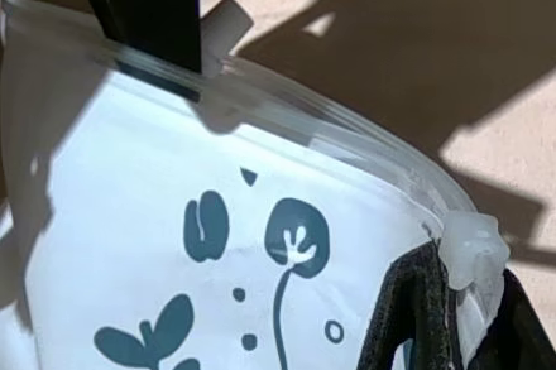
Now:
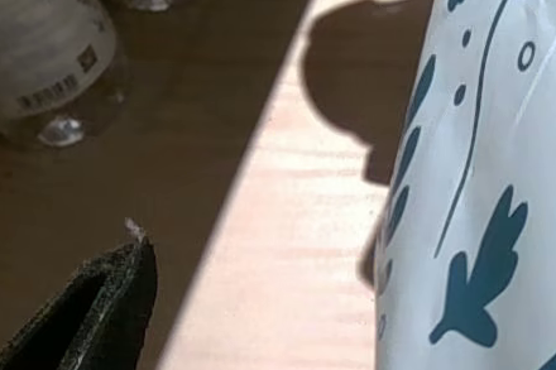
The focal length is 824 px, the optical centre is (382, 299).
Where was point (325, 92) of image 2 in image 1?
hidden
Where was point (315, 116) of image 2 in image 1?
hidden
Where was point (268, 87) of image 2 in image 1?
hidden
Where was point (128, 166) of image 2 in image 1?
out of view
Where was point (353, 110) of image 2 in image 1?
hidden
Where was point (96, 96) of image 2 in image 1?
out of view
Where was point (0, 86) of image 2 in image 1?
out of view
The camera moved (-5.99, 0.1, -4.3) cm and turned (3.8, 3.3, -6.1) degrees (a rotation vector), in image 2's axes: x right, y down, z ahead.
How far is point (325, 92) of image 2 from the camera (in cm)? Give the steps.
Same point in image 1: hidden, so can't triangulate
Depth ~ 35.3 cm
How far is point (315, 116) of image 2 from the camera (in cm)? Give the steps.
Same point in image 1: hidden, so can't triangulate
Depth ~ 34.6 cm
